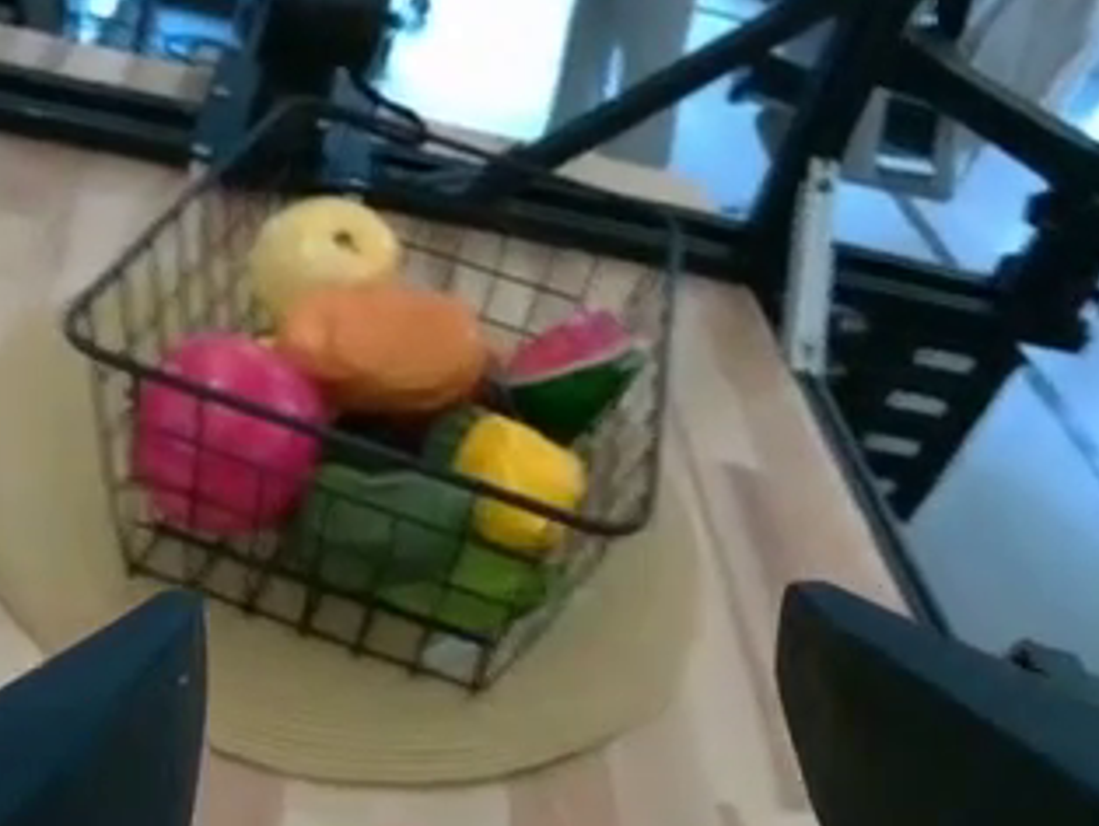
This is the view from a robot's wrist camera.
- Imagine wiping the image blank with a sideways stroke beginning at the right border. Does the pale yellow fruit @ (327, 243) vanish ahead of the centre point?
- no
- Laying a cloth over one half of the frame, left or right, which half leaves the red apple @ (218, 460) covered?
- left
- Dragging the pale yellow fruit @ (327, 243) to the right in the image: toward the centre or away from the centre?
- toward the centre
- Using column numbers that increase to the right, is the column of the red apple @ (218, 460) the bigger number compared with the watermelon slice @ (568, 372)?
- no
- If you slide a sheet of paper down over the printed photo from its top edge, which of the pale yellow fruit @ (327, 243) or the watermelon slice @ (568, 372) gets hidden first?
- the pale yellow fruit
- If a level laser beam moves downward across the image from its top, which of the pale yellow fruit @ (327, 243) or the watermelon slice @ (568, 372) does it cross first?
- the pale yellow fruit
